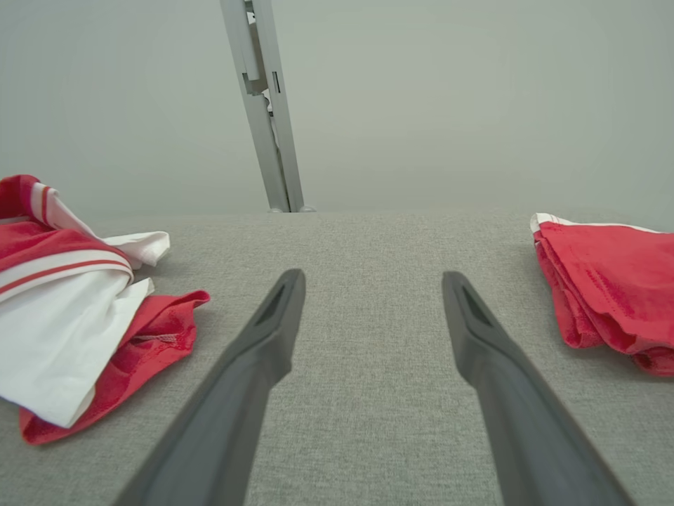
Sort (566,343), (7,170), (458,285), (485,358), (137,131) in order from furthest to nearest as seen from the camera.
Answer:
1. (7,170)
2. (137,131)
3. (566,343)
4. (458,285)
5. (485,358)

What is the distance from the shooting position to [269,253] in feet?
1.136

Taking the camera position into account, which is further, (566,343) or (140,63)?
(140,63)

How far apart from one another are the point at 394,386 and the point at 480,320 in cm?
13.7

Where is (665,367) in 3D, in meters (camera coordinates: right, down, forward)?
(0.190, 0.066, 0.182)

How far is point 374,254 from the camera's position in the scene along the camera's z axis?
1.072 feet

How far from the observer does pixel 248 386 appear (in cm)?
7.1

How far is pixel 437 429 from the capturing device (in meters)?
0.183

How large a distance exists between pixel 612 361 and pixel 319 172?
597 mm

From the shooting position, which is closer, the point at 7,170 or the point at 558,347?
the point at 558,347

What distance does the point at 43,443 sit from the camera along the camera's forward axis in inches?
7.98

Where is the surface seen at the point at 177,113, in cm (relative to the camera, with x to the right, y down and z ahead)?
(-30.2, -26.6, 67.4)

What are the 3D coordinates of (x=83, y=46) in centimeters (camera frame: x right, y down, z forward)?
(-45.2, -36.8, 62.5)

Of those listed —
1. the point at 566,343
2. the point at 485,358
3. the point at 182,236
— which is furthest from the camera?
the point at 182,236

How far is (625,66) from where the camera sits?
53.9 centimetres

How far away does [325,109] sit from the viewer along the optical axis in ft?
2.112

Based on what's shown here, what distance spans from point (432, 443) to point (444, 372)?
0.045 metres

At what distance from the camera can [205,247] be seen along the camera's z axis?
1.204 feet

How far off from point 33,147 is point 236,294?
29.84 inches

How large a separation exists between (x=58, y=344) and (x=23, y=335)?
0.023 m

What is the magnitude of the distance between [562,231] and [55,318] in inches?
14.46

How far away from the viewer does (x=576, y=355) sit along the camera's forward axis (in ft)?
0.692

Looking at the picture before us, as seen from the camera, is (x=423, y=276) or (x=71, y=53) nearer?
(x=423, y=276)
